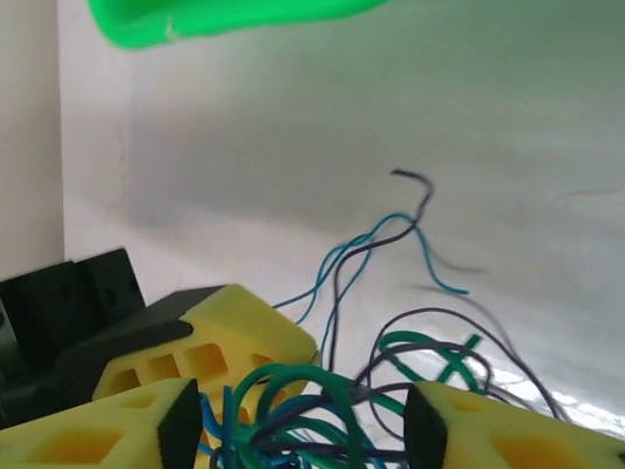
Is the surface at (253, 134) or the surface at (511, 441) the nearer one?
The surface at (511, 441).
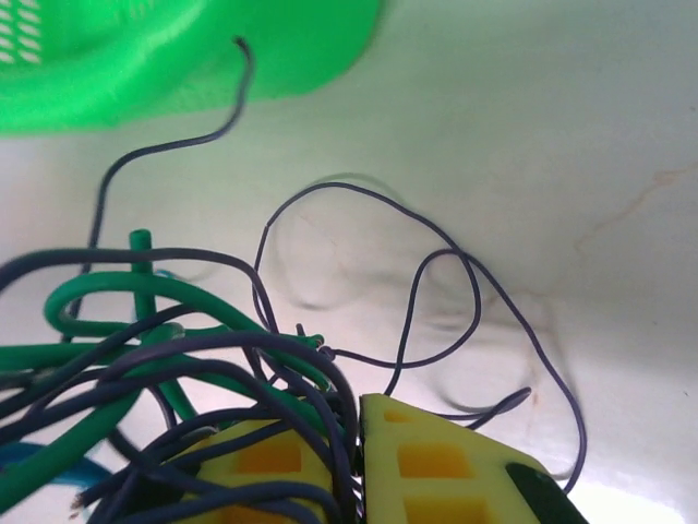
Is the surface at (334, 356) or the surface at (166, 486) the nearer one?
The surface at (166, 486).
